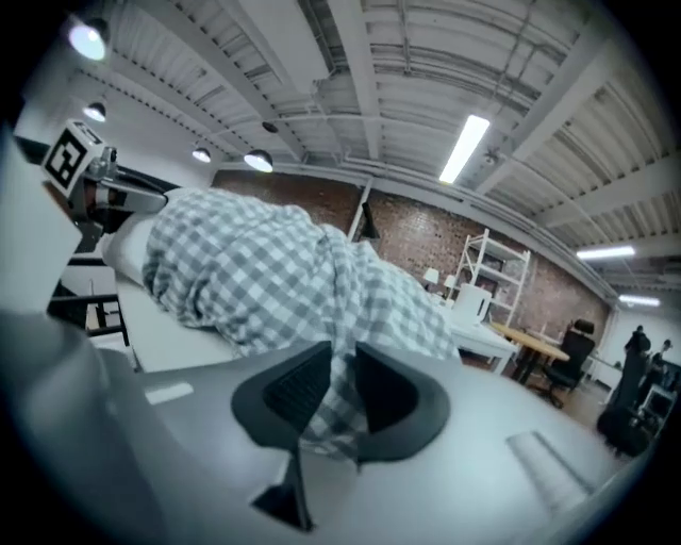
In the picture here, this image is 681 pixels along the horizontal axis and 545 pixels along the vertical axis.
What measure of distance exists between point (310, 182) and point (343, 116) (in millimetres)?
1930

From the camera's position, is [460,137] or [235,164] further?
[235,164]

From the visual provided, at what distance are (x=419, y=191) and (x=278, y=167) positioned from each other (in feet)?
11.415

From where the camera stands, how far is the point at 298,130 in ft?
8.625

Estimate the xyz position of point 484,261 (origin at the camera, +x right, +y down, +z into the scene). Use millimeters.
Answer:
(2627, -80, 2426)

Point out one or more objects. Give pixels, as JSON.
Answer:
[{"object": "cloth", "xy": [255, 266]}]

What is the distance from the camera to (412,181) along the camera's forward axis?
8.481 ft

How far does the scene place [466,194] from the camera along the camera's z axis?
224.4cm

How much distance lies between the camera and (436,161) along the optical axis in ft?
7.314

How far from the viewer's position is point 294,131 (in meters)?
2.681

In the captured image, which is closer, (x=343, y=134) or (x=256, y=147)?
(x=343, y=134)

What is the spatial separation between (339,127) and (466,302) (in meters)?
3.059

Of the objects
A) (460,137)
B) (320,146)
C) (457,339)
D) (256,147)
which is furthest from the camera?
(256,147)

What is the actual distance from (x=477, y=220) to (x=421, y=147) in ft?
5.563

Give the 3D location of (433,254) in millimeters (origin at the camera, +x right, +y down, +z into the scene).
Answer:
(1655, -197, 2722)

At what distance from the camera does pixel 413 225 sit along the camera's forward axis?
9.290ft

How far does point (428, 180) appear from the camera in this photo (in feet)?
7.990

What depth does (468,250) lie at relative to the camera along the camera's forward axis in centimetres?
253.3
